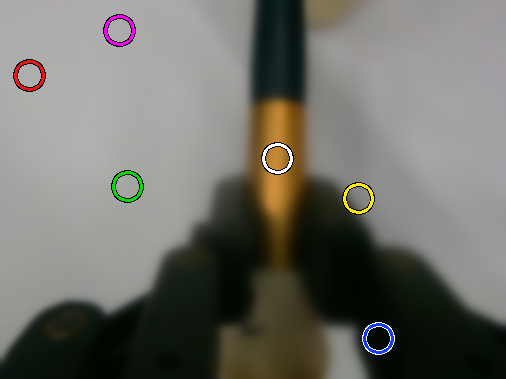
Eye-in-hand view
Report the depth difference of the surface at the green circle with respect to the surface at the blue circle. 15.3 centimeters
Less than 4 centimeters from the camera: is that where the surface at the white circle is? no
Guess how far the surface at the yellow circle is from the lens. 23.2 centimeters
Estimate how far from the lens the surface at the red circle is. 21.7 centimeters
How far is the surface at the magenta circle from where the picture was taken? 22.4 centimeters
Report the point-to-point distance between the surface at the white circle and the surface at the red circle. 20.7 centimeters
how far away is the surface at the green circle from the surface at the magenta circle 10.5 centimeters
